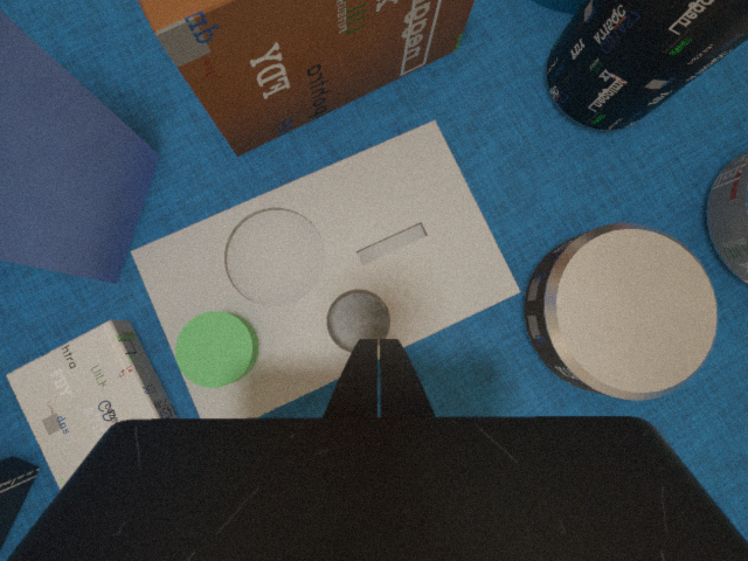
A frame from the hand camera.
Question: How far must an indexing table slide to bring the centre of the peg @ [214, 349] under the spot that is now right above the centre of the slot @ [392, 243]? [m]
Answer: approximately 0.092 m

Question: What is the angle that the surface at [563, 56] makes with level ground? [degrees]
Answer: approximately 90°

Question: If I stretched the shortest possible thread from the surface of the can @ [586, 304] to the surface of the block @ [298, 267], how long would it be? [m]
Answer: approximately 0.011 m

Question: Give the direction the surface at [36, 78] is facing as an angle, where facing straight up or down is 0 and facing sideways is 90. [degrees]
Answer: approximately 90°

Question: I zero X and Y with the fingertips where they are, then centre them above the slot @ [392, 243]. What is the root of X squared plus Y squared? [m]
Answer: approximately 0.049 m

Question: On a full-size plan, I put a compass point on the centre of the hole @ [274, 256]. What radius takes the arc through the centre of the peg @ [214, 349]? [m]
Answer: approximately 0.048 m

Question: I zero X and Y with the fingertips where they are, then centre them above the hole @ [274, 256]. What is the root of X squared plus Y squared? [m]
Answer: approximately 0.062 m

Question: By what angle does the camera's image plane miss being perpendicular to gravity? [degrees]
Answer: approximately 7°

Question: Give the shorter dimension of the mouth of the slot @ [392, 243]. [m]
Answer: approximately 0.007 m

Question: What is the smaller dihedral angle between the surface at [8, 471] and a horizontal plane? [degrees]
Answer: approximately 90°

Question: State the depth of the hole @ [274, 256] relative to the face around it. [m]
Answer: approximately 0.004 m

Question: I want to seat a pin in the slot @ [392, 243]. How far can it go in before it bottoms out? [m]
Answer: approximately 0.005 m

